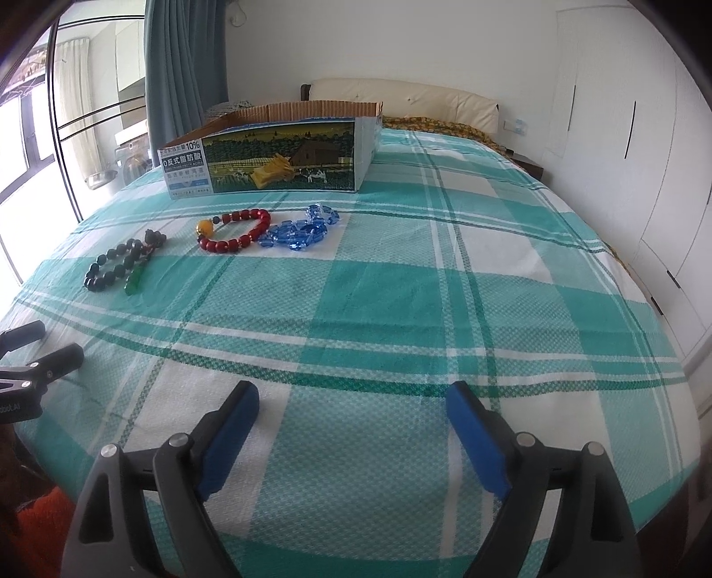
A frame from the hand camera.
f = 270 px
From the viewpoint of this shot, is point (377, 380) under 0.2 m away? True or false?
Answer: True
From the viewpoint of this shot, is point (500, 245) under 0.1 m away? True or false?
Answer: False
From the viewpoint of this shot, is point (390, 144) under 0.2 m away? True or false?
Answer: False
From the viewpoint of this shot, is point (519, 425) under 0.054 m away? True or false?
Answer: False
